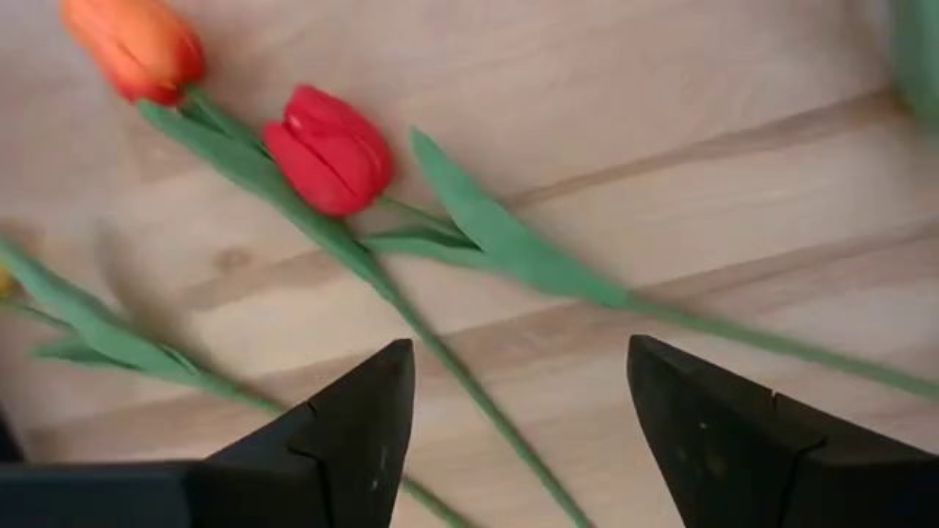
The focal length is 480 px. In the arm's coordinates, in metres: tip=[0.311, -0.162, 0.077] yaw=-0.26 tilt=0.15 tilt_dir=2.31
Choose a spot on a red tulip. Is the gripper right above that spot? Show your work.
Red tulip: pixel (327, 147)
Going straight down, the gripper lands at: (526, 259)
Offset right in the image: about -0.073 m
Offset up in the image: about 0.045 m
Image right, in the arm's axes = (cos(yaw), sin(yaw)) = (cos(-0.26), sin(-0.26)) = (0.966, -0.257)
Image up, in the arm's axes = (-sin(yaw), cos(yaw)) = (0.257, 0.966)
Move = offset right * image right + offset up * image up = -0.073 * (0.966, -0.257) + 0.045 * (0.257, 0.966) = (-0.059, 0.062) m
New position = tip + move = (0.311, -0.162) + (-0.059, 0.062) = (0.252, -0.100) m
Distance to move = sqrt((-0.059)^2 + 0.062^2) = 0.086 m
Lined up (within 0.02 m)? 0.086 >= 0.02, so no
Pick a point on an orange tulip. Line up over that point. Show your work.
Orange tulip: pixel (138, 38)
Going straight down, the gripper lands at: (526, 259)
Offset right in the image: about -0.133 m
Offset up in the image: about 0.081 m
Image right, in the arm's axes = (cos(yaw), sin(yaw)) = (cos(-0.26), sin(-0.26)) = (0.966, -0.257)
Image up, in the arm's axes = (-sin(yaw), cos(yaw)) = (0.257, 0.966)
Move = offset right * image right + offset up * image up = -0.133 * (0.966, -0.257) + 0.081 * (0.257, 0.966) = (-0.108, 0.112) m
New position = tip + move = (0.311, -0.162) + (-0.108, 0.112) = (0.203, -0.050) m
Distance to move = sqrt((-0.108)^2 + 0.112^2) = 0.156 m
Lined up before the move (within 0.02 m)? 0.156 >= 0.02, so no
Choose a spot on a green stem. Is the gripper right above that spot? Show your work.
Green stem: pixel (719, 327)
Going straight down, the gripper lands at: (526, 259)
Offset right in the image: about 0.077 m
Offset up in the image: about -0.025 m
Image right, in the arm's axes = (cos(yaw), sin(yaw)) = (cos(-0.26), sin(-0.26)) = (0.966, -0.257)
Image up, in the arm's axes = (-sin(yaw), cos(yaw)) = (0.257, 0.966)
Move = offset right * image right + offset up * image up = 0.077 * (0.966, -0.257) + (-0.025) * (0.257, 0.966) = (0.068, -0.044) m
New position = tip + move = (0.311, -0.162) + (0.068, -0.044) = (0.379, -0.206) m
Distance to move = sqrt(0.068^2 + (-0.044)^2) = 0.081 m
Lined up (within 0.02 m)? 0.081 >= 0.02, so no
